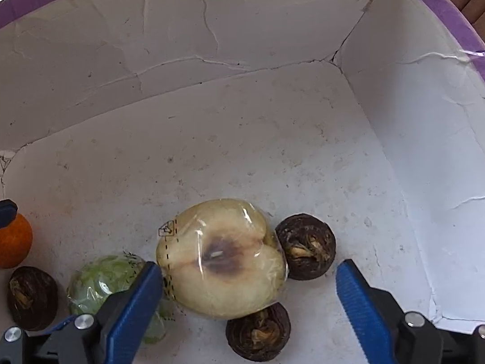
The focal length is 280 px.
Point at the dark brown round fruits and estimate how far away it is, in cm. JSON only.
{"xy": [305, 247], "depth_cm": 14.6}
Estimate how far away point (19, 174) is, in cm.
14.9
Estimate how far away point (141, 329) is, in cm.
8.7
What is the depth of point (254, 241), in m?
0.132
